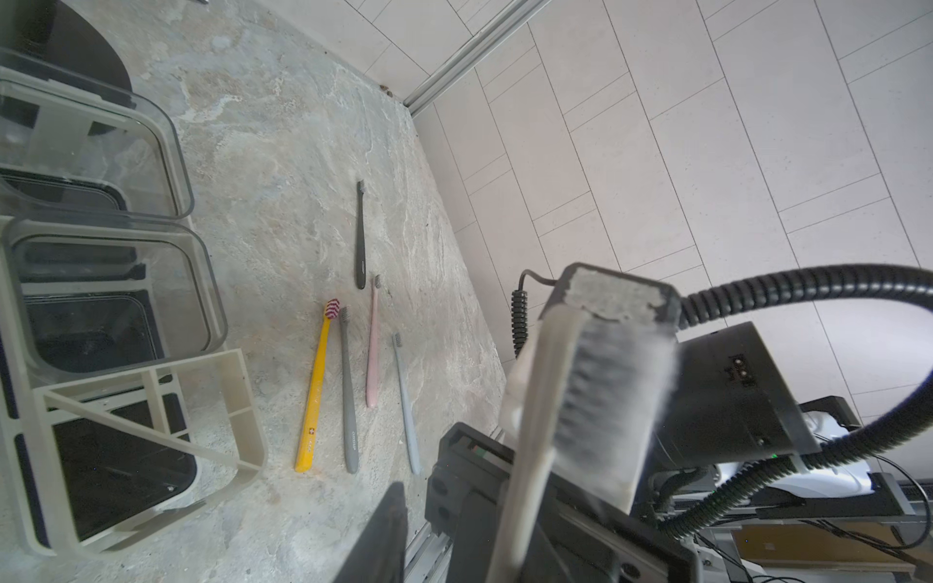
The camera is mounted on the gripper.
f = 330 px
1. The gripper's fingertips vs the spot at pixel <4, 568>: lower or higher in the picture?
Higher.
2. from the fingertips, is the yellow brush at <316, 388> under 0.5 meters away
Yes.
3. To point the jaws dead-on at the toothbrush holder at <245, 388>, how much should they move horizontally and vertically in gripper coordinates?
Left: 0.122 meters, down: 0.039 meters.
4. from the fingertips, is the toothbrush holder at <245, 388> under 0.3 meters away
Yes.
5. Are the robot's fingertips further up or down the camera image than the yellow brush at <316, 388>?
Down.
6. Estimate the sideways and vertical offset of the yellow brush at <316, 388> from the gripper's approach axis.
Left: 0.145 meters, down: 0.140 meters.
